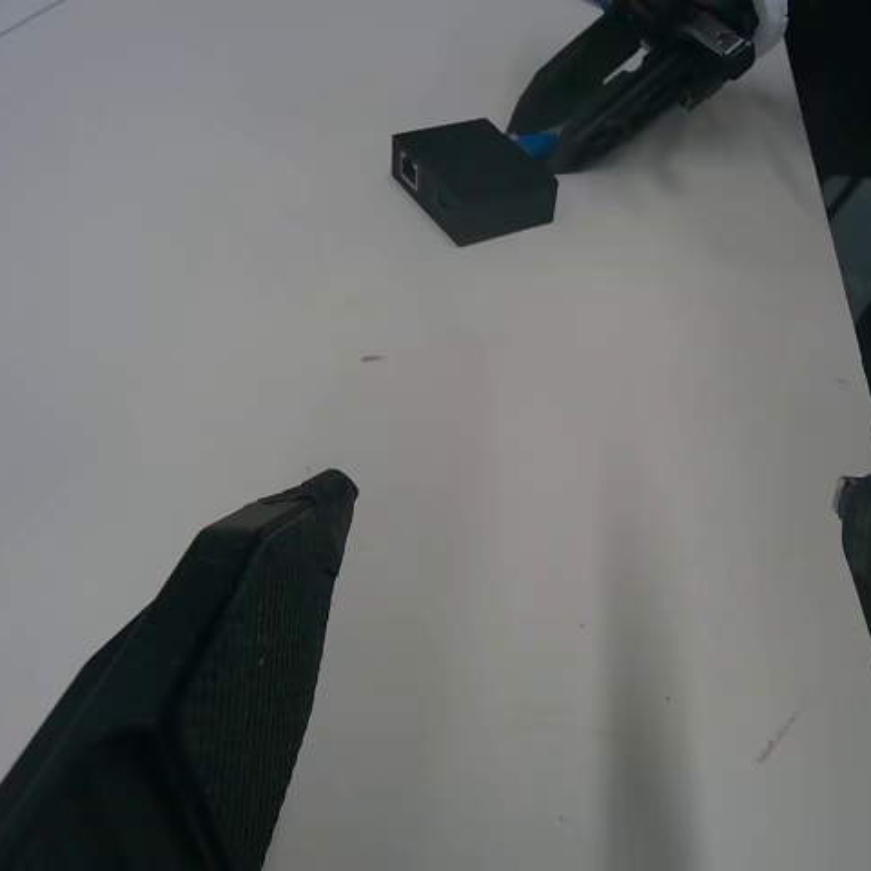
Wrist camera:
the box real width - 5 centimeters
range to the box - 26 centimeters
